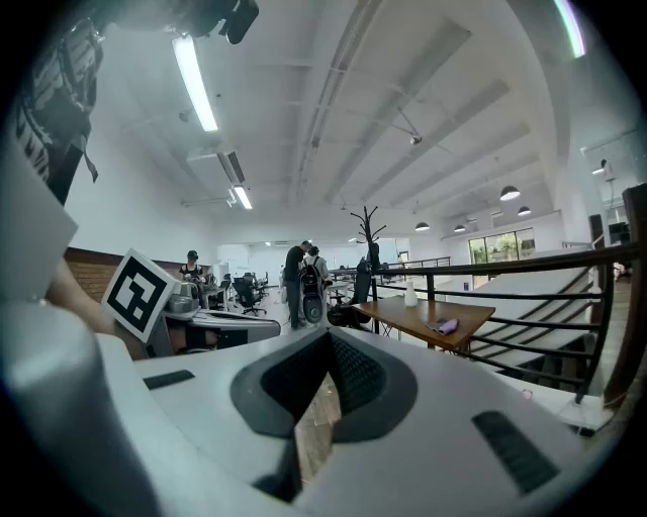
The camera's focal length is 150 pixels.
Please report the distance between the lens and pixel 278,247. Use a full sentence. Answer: Pixel 278,247 sits 5.072 m from the camera.
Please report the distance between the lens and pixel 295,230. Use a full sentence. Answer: Pixel 295,230 sits 5.094 m from the camera.
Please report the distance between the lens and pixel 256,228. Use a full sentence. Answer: Pixel 256,228 sits 4.870 m from the camera.
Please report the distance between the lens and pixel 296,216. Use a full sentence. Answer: Pixel 296,216 sits 5.119 m from the camera.
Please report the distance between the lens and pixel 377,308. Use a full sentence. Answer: Pixel 377,308 sits 1.228 m from the camera.
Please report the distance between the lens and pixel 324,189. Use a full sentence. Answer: Pixel 324,189 sits 4.644 m from the camera.
